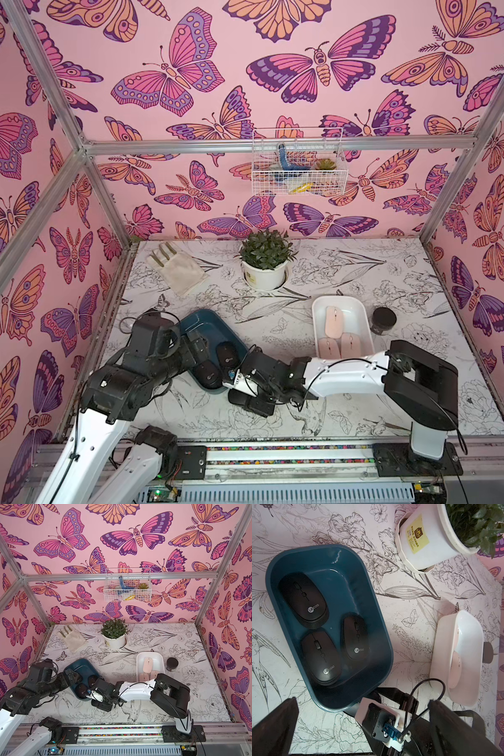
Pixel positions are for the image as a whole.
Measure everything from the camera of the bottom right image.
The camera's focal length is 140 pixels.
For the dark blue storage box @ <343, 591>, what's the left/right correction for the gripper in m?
Just about 0.044 meters left.
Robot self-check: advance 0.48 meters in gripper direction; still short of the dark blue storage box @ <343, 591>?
No
